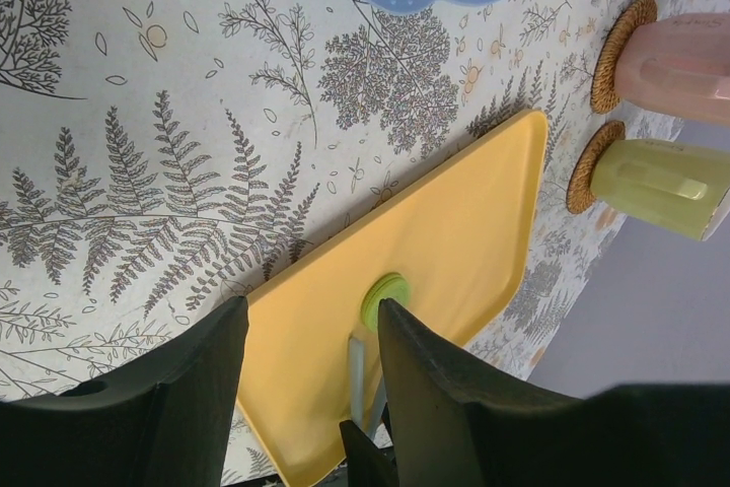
<question>Relative to my fingertips, how far to the side is the yellow tray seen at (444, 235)? Round it.</question>
<answer>I'd say 10 cm to the right.</answer>
<question>Relative to my fingertips, how far to the side is the pink mug? Round it.</question>
<answer>I'd say 28 cm to the right.</answer>
<question>how far forward must the claw go to be level with the yellow tray
Round it.</question>
<answer>14 cm forward.</answer>
<question>how much further forward from the jaw tips to the pink mug
Round it.</question>
<answer>That'd be 24 cm.</answer>
